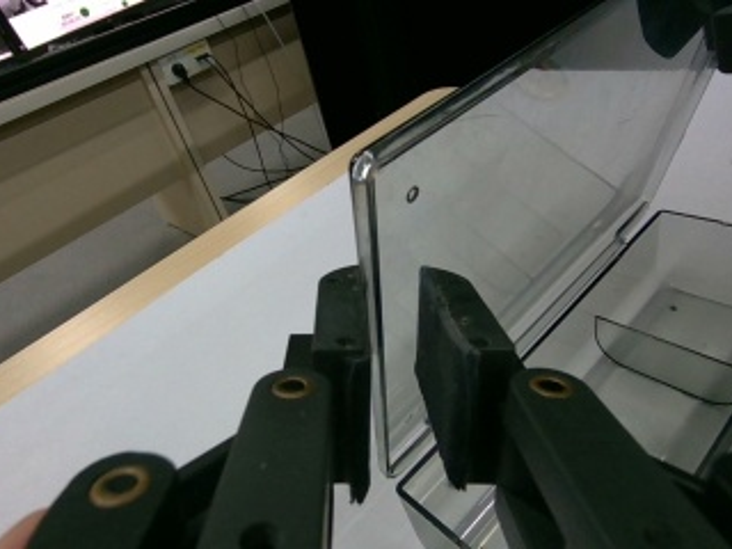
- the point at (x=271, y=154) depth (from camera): 2.00 metres
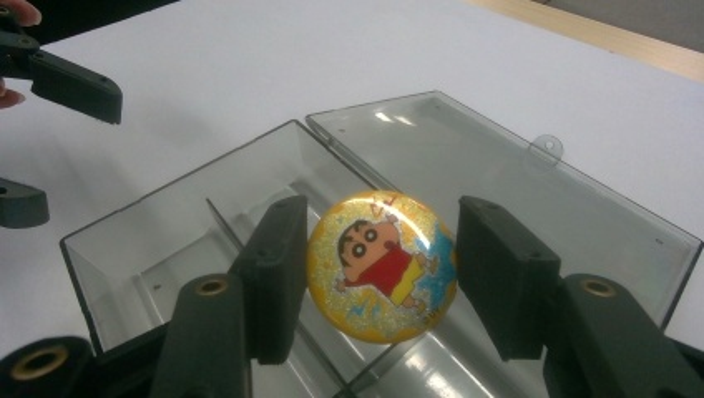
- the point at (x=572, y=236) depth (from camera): 0.20 metres
